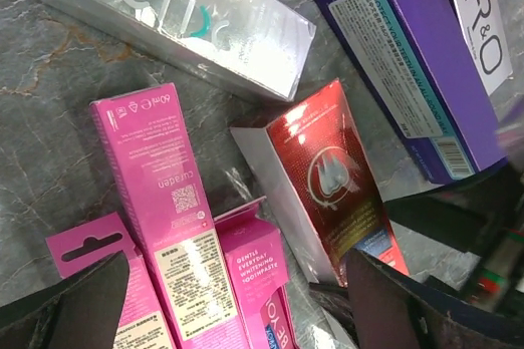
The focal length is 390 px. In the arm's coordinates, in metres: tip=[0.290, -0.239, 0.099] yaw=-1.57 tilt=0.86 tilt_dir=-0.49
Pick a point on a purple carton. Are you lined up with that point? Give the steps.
Purple carton: at (411, 60)
Spot straight below the gripper: (183, 235)
Offset right in the picture ≈ 0.149 m
Offset up in the picture ≈ 0.097 m
Picture right, in the arm's axes = (cos(yaw), sin(yaw)) = (cos(-1.57), sin(-1.57)) = (0.001, -1.000)
Picture up, in the arm's axes = (-sin(yaw), cos(yaw)) = (1.000, 0.001)
Move = offset right × picture right + offset up × picture up = 0.149 × (0.001, -1.000) + 0.097 × (1.000, 0.001) = (0.097, -0.149) m
New position = tip + move = (0.290, -0.239) + (0.097, -0.149) = (0.387, -0.388) m
Length of the move = √(0.097² + (-0.149)²) = 0.178 m
Lined up (within 0.02 m)? 0.178 ≥ 0.02, so no
